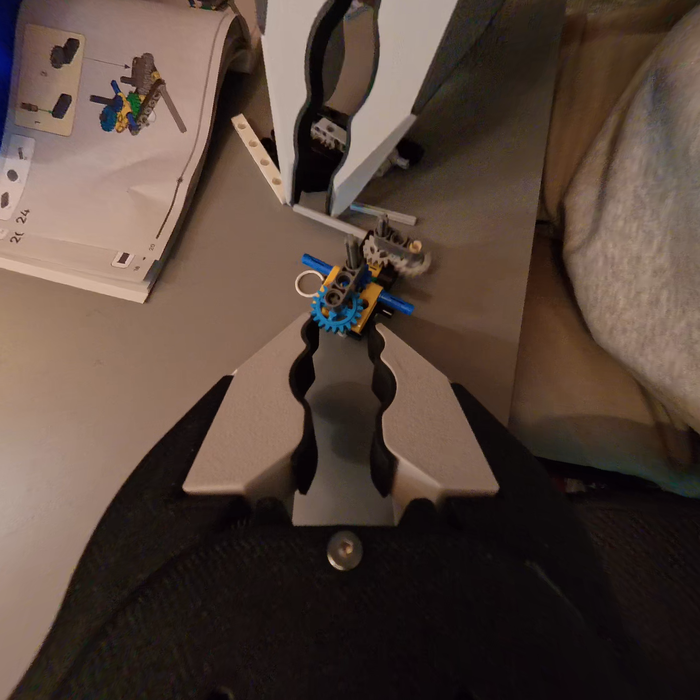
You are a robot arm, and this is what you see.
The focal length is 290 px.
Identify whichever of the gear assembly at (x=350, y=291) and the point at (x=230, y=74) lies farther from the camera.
point at (x=230, y=74)
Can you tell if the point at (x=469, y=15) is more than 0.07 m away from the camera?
yep
